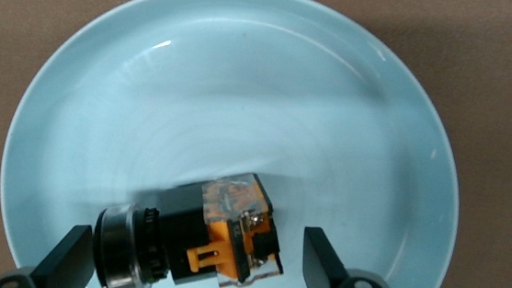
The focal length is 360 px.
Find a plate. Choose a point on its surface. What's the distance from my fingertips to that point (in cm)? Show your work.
Where the fingertips would meet: at (198, 246), depth ≈ 16.4 cm
Plate: at (198, 82), depth ≈ 14.9 cm
Ahead = object depth − fingertip depth = 14.9 − 16.4 = -1.5 cm
Right of the fingertips ≈ 0.1 cm
Down from the fingertips ≈ -7.4 cm
Distance = √(ahead² + right² + down²) = √((-1.5)² + 0.1² + (-7.4)²) = 7.6 cm
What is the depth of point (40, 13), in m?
0.153
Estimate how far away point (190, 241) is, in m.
0.129
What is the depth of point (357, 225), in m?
0.156
